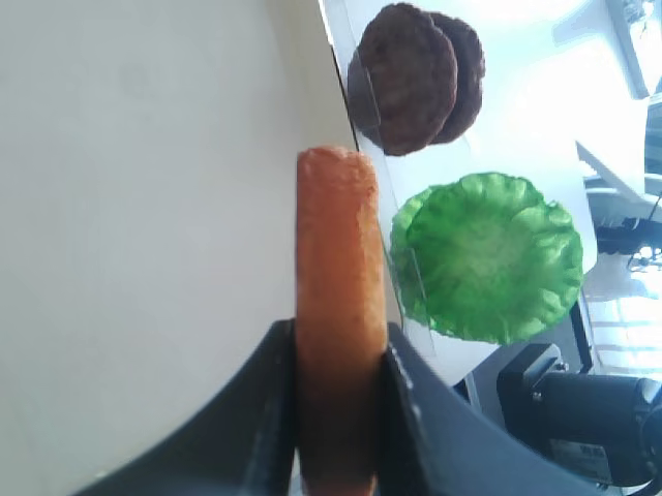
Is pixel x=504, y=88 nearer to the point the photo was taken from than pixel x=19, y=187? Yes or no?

No.

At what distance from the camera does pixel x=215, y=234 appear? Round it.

~11 inches.

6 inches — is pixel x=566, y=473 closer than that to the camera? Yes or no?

Yes.

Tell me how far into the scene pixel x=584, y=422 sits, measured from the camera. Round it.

~18 inches.

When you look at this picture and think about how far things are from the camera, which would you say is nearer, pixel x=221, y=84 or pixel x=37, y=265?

Pixel x=37, y=265.

